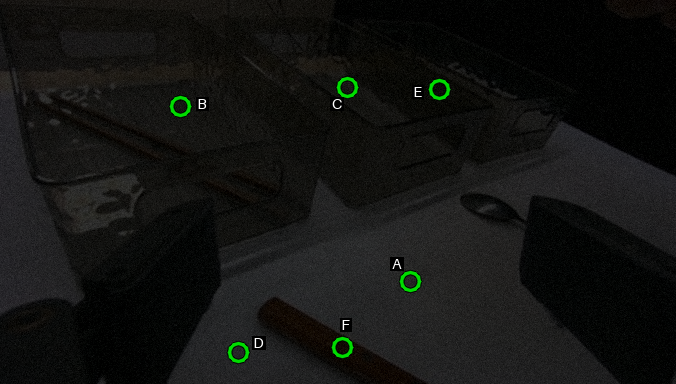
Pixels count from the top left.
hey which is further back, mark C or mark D Mark C.
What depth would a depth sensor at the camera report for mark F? 19.0cm.
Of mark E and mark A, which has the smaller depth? Mark A.
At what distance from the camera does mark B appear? 37.5cm.
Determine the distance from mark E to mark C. 15.6cm.
